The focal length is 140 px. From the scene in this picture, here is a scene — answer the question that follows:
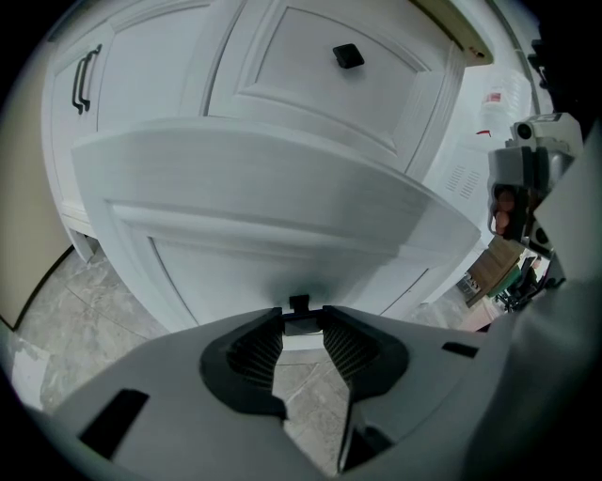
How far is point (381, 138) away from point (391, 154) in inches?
1.22

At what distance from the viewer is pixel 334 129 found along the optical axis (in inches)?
6.27

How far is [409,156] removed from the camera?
177 millimetres

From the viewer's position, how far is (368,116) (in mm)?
145

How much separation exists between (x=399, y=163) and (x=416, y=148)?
4.2cm

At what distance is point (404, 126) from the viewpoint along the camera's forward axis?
0.487 ft

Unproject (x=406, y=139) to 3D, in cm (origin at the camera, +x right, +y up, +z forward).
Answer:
(16.4, 15.7, 16.1)

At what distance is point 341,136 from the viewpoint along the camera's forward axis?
0.543 ft

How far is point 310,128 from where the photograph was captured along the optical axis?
159 mm

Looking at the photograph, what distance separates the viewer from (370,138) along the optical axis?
16.6 centimetres

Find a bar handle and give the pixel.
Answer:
(83, 81)

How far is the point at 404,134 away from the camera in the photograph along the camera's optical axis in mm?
157

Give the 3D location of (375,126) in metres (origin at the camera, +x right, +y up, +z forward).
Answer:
(0.105, 0.161, 0.153)
